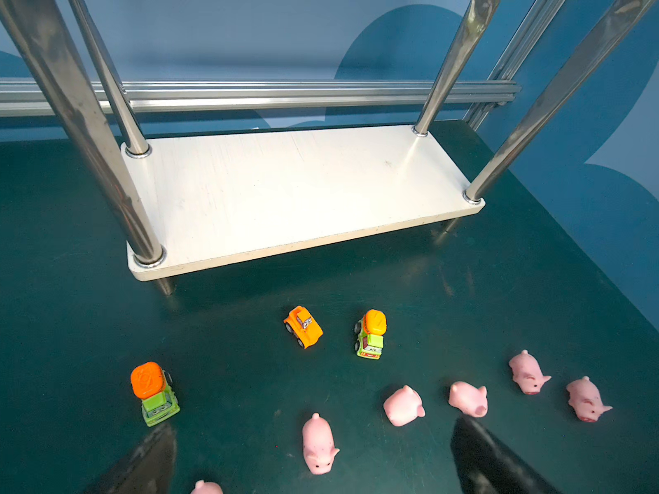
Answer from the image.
direct distance the spot at (x=630, y=199)–the orange vehicle seen at (x=303, y=327): 24.8 in
est. distance the spot at (x=438, y=201) to the spot at (x=188, y=460): 16.9 in
range the spot at (x=339, y=106) to the spot at (x=90, y=478): 23.4 in
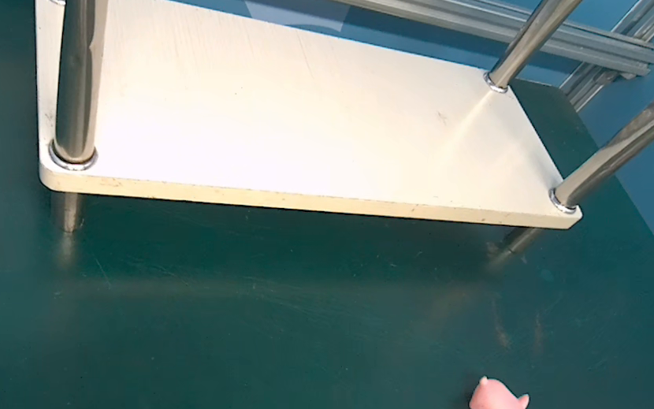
direct distance the spot at (x=644, y=172)–the spot at (x=211, y=382): 27.5 in
est. distance the spot at (x=508, y=180) to the spot at (x=443, y=124): 3.1 in
range the spot at (x=441, y=9) to the spot at (x=258, y=41): 10.3 in
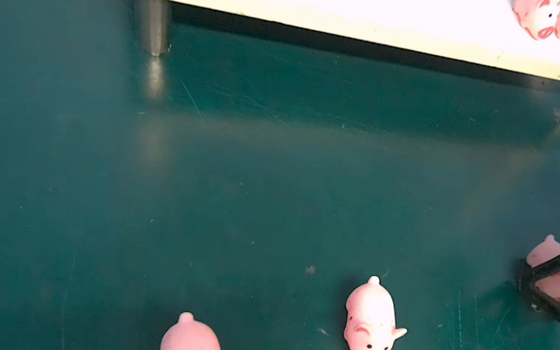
direct distance the spot at (x=47, y=218)–the spot at (x=32, y=261): 0.9 in
est. distance the spot at (x=12, y=118) to the spot at (x=538, y=122): 18.0 in
range the spot at (x=315, y=211) to the spot at (x=199, y=227): 3.2 in
